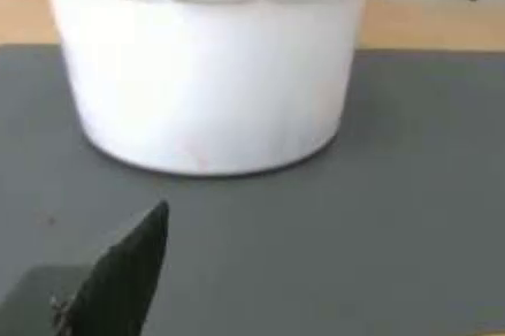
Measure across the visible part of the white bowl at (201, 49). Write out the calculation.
Real size ≈ 17.9 cm
Edges: (62, 44), (350, 56)
Apparent size = √((350 − 62)² + (56 − 44)²) = 288 px
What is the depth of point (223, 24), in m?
0.303
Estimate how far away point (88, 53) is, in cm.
33.0
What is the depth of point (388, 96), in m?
0.491
